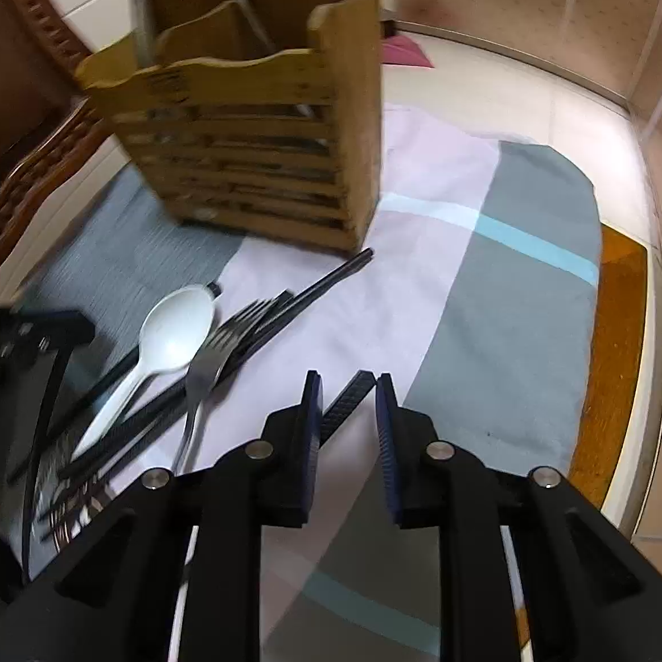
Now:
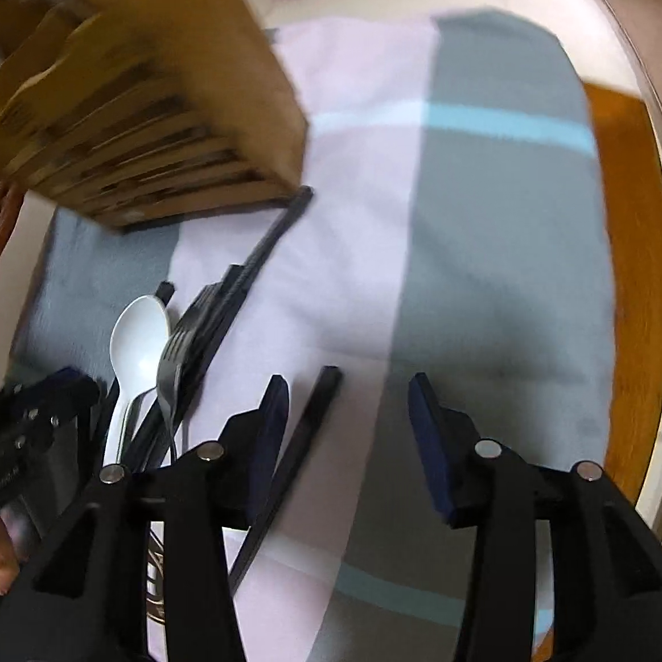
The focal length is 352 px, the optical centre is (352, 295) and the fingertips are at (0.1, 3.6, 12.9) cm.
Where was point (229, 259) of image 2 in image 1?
[284, 285]
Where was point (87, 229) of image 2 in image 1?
[143, 205]
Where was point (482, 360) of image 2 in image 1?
[475, 418]
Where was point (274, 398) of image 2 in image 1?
[313, 393]
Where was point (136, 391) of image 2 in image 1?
[155, 367]
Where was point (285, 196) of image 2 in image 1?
[351, 251]
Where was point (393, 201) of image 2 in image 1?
[437, 283]
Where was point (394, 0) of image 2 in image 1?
[454, 95]
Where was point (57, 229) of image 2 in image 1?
[111, 192]
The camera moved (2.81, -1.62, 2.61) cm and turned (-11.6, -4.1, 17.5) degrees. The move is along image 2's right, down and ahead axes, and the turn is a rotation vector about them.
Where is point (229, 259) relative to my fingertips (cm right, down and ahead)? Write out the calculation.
Same point in image 1: (284, 285)
Lens distortion: small
Without the rotation = (284, 285) rotated by (11.6, 4.1, -17.5) degrees = (298, 231)
Shift in x = 298 − 229 = 69 px
Pixels from centre = 298 − 352 = -54 px
Depth = (focal length × move right − pixels from centre × move ahead) / shift = (352 × 2.81 − (-54) × 2.61) / 69 = (989.12 − (-140.94)) / 69 = 1130.06 / 69 = 16.4 cm
Right of the camera ≈ -6.0 cm
Down from the camera ≈ -1.7 cm
Offset = (right, down, depth) − fingertips = (-6.0, -1.7, 16.4) − (0.1, 3.6, 12.9) = (-6.1, -5.3, 3.5) cm
Would the fingertips close on that exact spot? no
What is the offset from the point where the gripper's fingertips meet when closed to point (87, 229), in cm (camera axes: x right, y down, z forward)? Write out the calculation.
Same point in image 1: (143, 205)
Lens distortion: too large to triangulate
Depth by eye ≈ 19.8 cm
Right of the camera ≈ -19.2 cm
Down from the camera ≈ -4.8 cm
Offset = (right, down, depth) − fingertips = (-19.2, -4.8, 19.8) − (0.1, 3.6, 12.9) = (-19.3, -8.4, 6.9) cm
Would the fingertips close on that exact spot? no
